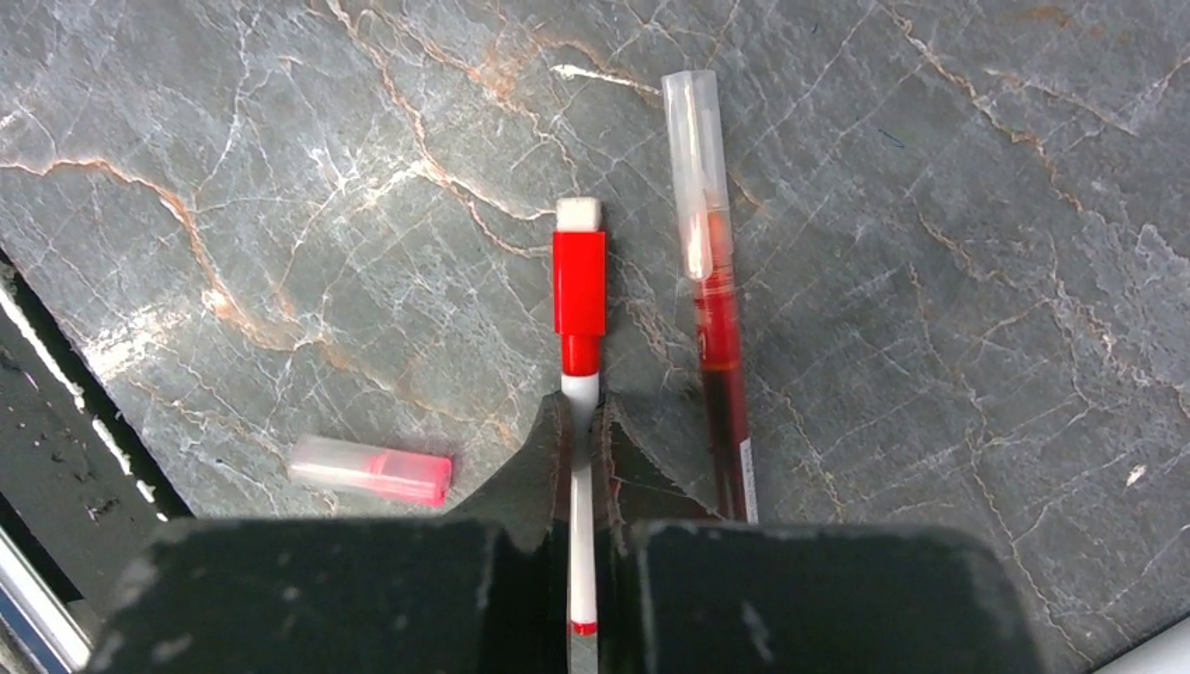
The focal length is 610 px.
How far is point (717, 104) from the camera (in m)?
0.135
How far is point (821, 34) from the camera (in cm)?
13.2
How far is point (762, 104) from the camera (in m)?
0.136
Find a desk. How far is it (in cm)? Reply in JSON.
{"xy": [983, 209], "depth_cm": 13.7}
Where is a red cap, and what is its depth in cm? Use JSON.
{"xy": [580, 281], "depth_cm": 13.6}
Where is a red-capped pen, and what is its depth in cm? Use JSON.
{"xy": [580, 386], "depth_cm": 14.2}
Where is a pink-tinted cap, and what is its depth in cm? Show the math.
Pixel: (371, 472)
Endpoints: (290, 458), (450, 484)
Apparent span = sqrt((450 - 290)^2 + (484 - 458)^2) = 162 px
Actual span: about 4.5 cm
Distance from the camera = focal length * actual span / apparent span = 610 * 4.5 / 162 = 16.9 cm
